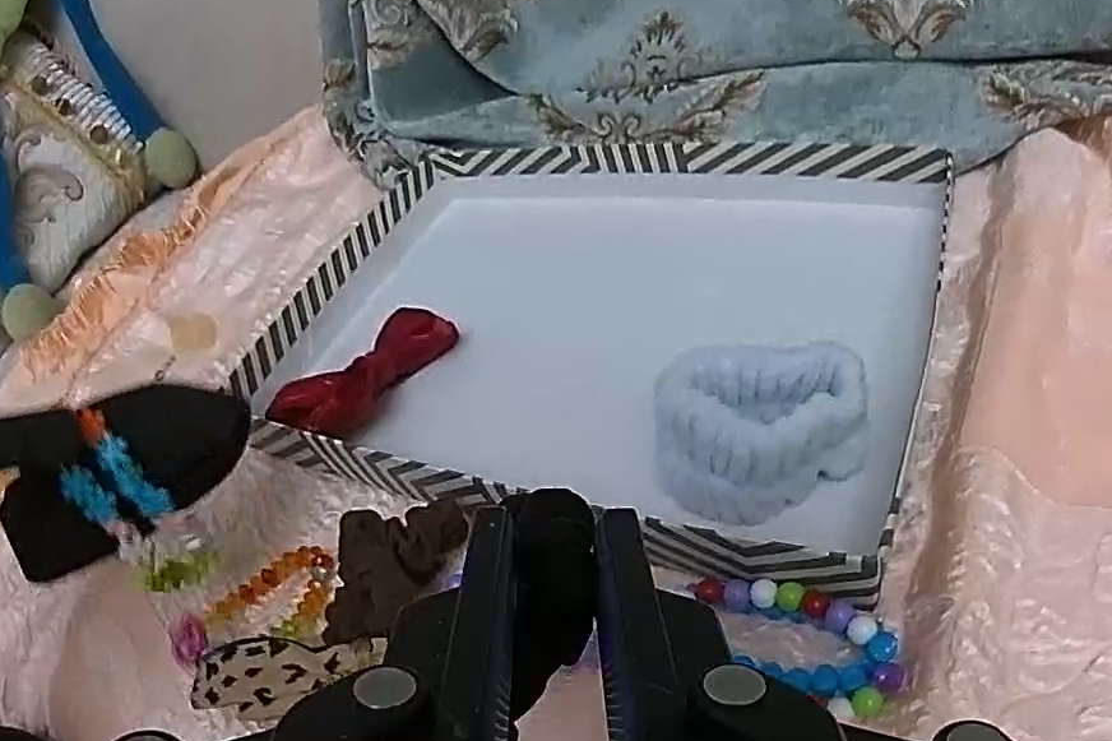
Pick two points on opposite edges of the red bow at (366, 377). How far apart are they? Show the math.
Real size: about 9.8 cm
Opposite edges: (291, 428), (451, 321)
Size in pixels = sqrt((451 - 291)^2 + (428 - 321)^2) = 192 px
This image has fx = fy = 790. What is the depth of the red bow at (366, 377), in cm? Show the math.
Distance from the camera = focal length * real size / size in pixels = 790 * 9.8 / 192 = 40.3 cm
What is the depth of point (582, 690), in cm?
24.4
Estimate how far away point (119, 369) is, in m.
0.54
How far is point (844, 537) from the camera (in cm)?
25.2
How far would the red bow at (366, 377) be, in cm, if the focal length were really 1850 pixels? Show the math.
Distance from the camera = focal length * real size / size in pixels = 1850 * 9.8 / 192 = 94.4 cm
